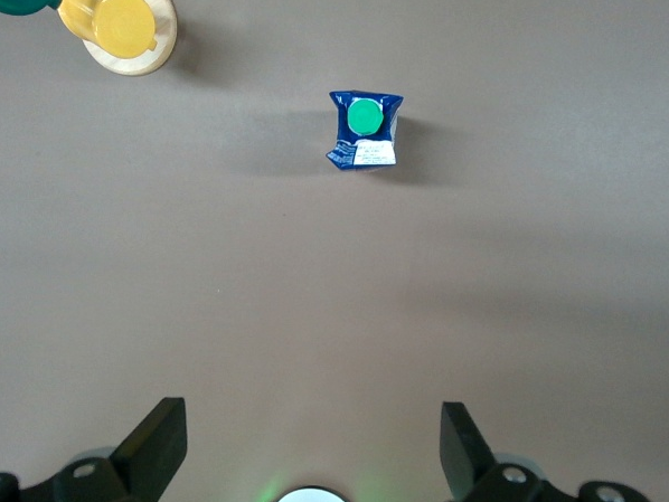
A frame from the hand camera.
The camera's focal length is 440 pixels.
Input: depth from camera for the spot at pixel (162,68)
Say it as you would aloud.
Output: sixty centimetres
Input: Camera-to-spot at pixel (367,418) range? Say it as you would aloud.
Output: sixty-eight centimetres
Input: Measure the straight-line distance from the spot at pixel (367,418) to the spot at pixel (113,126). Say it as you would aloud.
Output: fifty-eight centimetres
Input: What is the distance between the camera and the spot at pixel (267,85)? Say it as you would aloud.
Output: fifty-nine centimetres
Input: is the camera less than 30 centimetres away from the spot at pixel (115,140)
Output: no
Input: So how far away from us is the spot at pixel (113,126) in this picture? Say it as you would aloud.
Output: sixty-two centimetres
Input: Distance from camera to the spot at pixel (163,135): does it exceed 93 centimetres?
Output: no
